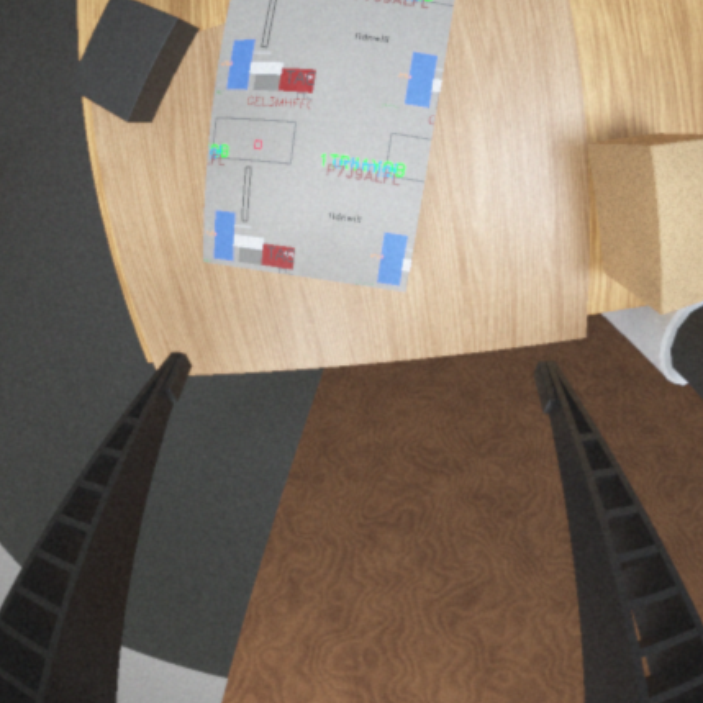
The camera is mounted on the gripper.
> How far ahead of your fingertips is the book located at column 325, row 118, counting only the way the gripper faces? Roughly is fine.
Around 17 centimetres
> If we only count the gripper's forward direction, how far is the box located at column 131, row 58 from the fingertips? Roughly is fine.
Around 18 centimetres
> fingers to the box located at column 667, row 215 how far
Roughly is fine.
Around 18 centimetres
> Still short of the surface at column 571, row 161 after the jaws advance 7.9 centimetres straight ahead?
Yep
